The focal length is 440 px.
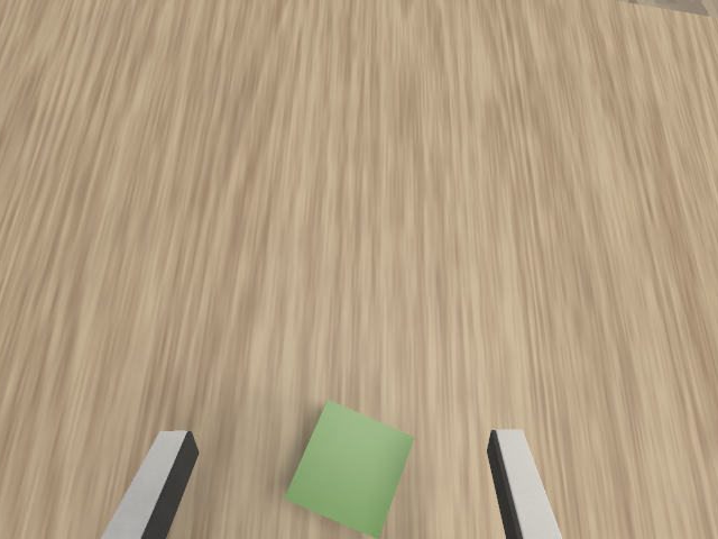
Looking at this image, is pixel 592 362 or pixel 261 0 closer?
pixel 592 362

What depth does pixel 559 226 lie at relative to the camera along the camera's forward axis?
0.256m

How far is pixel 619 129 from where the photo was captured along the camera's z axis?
0.287 metres

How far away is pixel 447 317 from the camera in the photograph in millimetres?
230

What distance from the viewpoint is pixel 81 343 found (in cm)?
21.0

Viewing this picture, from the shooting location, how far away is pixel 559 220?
0.258 m

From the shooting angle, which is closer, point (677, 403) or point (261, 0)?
point (677, 403)

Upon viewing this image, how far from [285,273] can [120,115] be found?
0.128m

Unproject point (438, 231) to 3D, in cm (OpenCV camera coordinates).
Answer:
(4.5, -2.1, 24.7)

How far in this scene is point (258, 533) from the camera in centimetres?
19.0

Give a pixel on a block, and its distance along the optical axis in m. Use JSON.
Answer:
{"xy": [350, 469], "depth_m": 0.167}

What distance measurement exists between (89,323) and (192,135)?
0.365ft

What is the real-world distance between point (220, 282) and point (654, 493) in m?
0.240

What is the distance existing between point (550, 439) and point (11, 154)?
306 millimetres

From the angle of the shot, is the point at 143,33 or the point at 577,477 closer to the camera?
the point at 577,477

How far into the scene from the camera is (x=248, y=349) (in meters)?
0.216

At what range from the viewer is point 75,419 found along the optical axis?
0.199 m

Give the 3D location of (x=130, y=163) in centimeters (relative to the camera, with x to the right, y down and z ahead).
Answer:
(-11.9, -5.6, 24.3)
